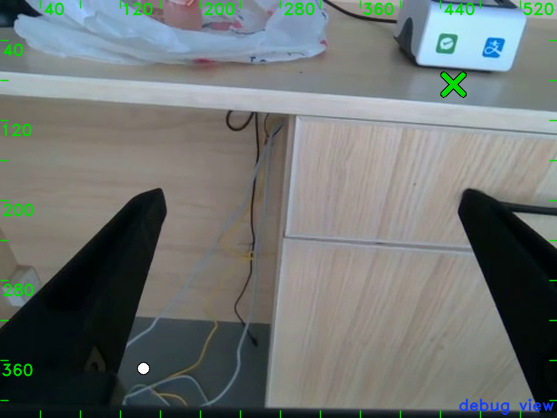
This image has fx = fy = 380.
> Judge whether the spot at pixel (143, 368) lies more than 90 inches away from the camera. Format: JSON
{"estimate": false}
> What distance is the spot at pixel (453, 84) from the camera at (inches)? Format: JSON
{"estimate_in": 13.7}
